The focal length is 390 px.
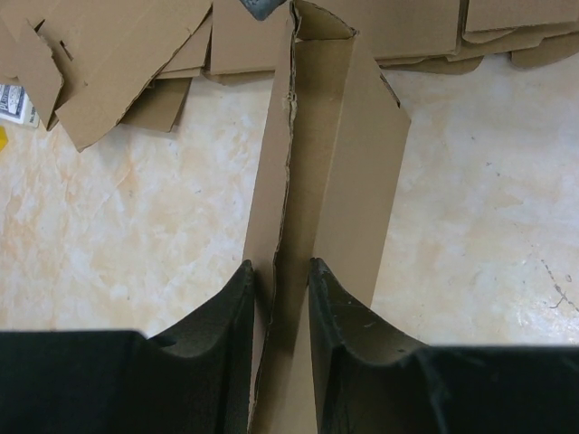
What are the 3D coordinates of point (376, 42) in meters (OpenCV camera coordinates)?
(0.054, -0.108, 0.241)

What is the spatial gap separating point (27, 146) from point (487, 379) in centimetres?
55.0

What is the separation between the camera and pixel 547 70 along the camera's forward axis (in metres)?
0.228

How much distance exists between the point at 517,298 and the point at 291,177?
0.170 meters

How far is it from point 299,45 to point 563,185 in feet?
0.581

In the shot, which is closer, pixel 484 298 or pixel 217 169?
pixel 484 298

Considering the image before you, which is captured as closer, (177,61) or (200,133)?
(177,61)

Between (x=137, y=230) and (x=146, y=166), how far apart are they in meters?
0.061

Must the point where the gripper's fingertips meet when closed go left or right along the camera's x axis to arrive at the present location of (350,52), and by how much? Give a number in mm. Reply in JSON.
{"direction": "right", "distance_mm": 24}

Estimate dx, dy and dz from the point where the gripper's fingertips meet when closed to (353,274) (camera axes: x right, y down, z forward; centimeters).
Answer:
(3.5, 1.1, 5.7)

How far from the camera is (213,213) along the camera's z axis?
33.2 centimetres

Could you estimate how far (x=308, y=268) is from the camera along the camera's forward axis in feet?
0.477

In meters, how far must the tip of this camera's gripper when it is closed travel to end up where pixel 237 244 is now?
0.175

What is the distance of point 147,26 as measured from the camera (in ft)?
1.083

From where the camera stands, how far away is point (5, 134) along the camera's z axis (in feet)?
1.582

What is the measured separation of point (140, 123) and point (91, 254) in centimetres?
15.1

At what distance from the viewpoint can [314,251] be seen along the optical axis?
0.147 metres

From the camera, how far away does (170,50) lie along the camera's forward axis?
12.44 inches

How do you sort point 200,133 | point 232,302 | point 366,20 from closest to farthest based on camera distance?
point 232,302 < point 366,20 < point 200,133

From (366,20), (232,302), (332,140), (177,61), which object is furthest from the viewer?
(177,61)

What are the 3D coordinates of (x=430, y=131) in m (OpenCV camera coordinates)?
(0.092, -0.056, 0.256)

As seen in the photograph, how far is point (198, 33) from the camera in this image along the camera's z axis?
308mm

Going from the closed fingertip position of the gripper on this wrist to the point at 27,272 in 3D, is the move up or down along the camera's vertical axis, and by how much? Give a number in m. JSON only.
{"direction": "down", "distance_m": 0.046}

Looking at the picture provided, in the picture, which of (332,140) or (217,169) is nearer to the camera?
(332,140)

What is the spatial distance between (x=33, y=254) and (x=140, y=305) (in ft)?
0.593

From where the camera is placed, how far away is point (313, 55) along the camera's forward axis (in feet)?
0.472

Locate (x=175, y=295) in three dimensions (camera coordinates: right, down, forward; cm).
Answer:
(-10.1, 7.0, 34.7)
